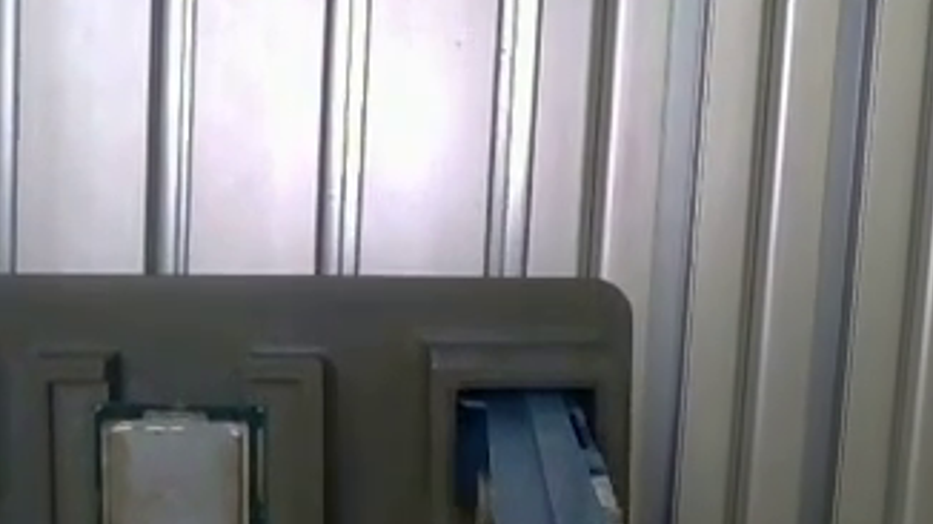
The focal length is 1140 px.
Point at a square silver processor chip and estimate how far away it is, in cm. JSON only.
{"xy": [173, 468], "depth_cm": 24.6}
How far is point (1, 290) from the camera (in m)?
0.249
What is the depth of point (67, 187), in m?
0.256
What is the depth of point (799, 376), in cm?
27.1
